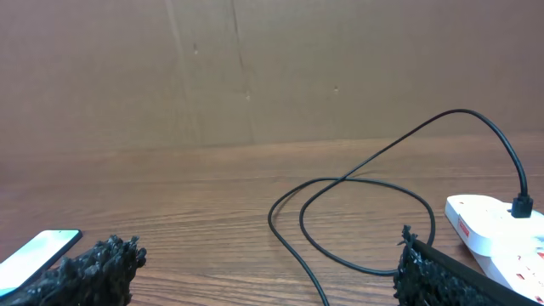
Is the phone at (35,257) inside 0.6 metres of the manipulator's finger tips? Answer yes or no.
Yes
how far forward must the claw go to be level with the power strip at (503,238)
129 millimetres
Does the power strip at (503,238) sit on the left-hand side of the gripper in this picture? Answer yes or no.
No
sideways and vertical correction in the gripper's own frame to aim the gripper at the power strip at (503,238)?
219 millimetres right and 109 millimetres down
